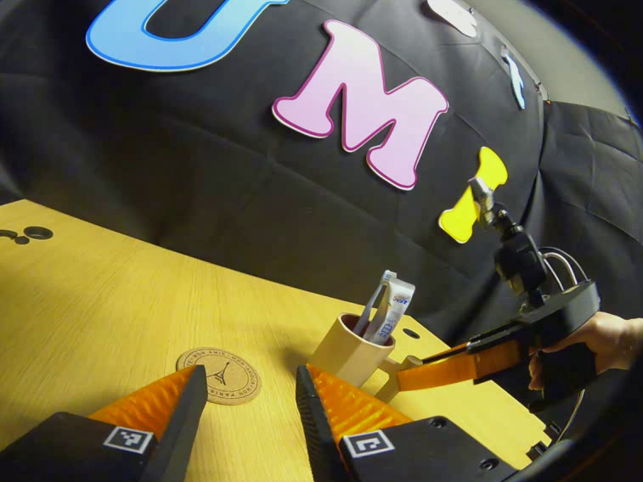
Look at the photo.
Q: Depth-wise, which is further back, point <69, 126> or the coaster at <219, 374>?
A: The more distant is point <69, 126>.
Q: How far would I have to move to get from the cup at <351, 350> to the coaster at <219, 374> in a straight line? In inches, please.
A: Somewhere around 5.4 inches.
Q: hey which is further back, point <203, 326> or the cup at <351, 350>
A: My answer is point <203, 326>.
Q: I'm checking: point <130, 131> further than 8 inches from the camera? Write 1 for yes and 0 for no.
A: 1
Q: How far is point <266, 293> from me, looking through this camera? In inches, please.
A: About 19.6 inches.
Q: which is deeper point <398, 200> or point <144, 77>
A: Point <398, 200> lies farther out.
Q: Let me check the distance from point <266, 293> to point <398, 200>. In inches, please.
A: Looks like 14.1 inches.
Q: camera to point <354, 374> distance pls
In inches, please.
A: The depth is 10.2 inches.
